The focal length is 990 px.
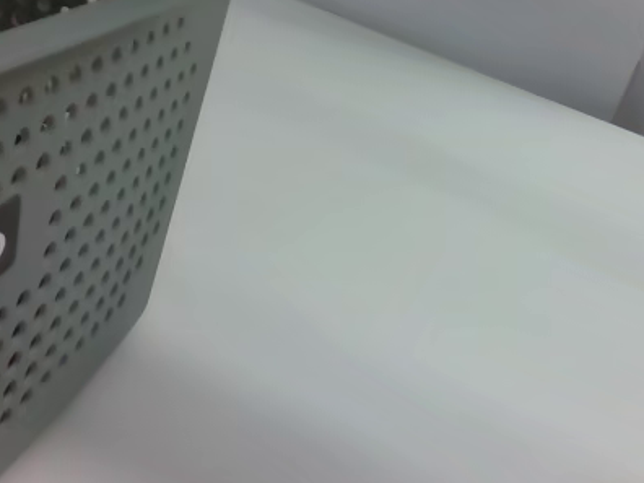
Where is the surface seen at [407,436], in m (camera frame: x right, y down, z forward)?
(0.033, 0.075, 0.380)

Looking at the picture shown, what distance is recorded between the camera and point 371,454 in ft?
1.199

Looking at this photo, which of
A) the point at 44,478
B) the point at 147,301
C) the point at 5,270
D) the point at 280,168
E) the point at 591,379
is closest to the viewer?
the point at 5,270

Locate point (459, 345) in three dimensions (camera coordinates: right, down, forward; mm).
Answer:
(61, 47, 443)

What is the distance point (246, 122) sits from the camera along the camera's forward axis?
580 millimetres

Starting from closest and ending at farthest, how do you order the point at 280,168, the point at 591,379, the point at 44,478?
the point at 44,478 → the point at 591,379 → the point at 280,168

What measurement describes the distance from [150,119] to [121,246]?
0.146 ft

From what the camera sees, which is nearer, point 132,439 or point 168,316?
point 132,439

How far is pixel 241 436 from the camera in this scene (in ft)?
1.164

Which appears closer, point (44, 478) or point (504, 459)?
point (44, 478)

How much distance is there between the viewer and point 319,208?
0.514 meters

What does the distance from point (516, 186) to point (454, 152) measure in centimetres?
4.7

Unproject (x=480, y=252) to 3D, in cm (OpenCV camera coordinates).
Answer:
(8.4, 0.6, 52.4)

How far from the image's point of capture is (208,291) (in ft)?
1.392

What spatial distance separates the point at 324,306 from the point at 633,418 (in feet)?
0.470

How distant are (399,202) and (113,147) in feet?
0.946

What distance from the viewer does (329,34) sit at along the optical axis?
75.9 cm

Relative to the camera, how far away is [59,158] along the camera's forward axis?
247 mm

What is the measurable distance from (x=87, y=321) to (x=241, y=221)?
17.5cm

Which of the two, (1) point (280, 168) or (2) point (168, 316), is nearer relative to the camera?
(2) point (168, 316)

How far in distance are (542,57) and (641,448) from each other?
45.4 cm

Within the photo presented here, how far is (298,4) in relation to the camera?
0.803 metres

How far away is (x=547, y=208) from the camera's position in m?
0.594
